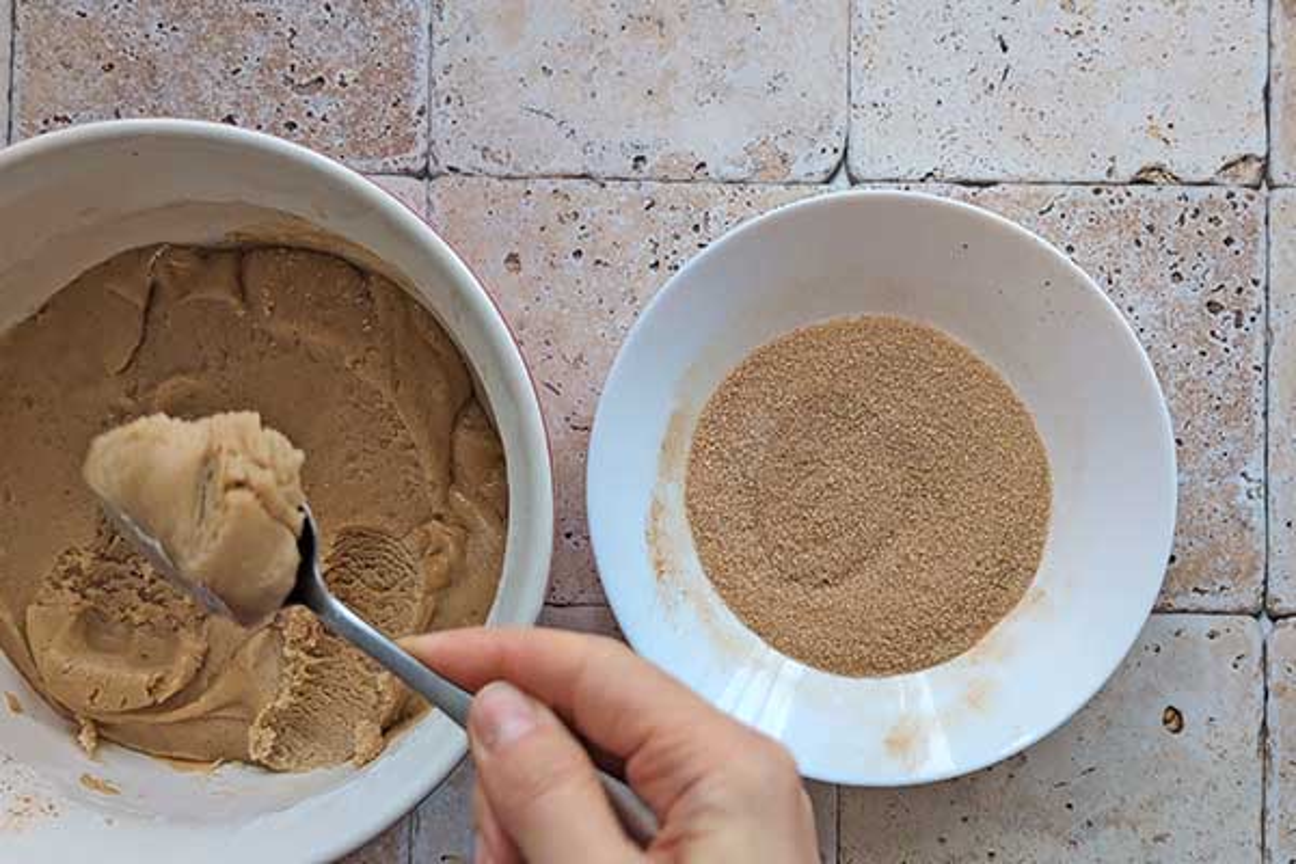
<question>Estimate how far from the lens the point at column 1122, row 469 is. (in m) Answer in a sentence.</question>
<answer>The distance between the lens and the point at column 1122, row 469 is 0.514 m.</answer>
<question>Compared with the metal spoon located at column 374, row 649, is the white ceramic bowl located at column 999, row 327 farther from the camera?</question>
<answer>Yes</answer>
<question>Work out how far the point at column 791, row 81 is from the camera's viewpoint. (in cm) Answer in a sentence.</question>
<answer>Along the camera's viewing axis, the point at column 791, row 81 is 53.0 cm out.</answer>
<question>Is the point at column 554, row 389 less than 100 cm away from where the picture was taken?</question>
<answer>Yes</answer>
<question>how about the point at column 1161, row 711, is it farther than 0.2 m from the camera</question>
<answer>Yes</answer>
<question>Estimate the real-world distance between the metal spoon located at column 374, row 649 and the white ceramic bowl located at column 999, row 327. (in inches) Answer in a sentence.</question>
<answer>The metal spoon located at column 374, row 649 and the white ceramic bowl located at column 999, row 327 sit about 7.2 in from each other.</answer>
